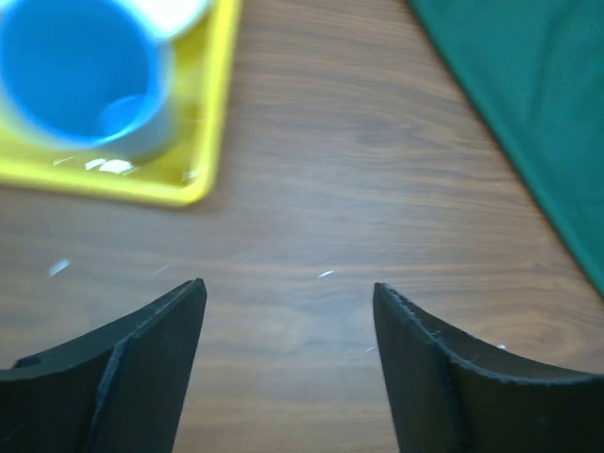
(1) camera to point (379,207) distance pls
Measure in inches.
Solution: 14.4 inches
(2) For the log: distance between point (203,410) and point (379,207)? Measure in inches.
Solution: 9.9 inches
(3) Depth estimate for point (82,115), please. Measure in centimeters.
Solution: 28.0 centimeters
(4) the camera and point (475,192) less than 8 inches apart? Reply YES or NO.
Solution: NO
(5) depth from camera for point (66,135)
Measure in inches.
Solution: 7.8 inches
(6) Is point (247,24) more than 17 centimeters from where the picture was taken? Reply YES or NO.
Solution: YES
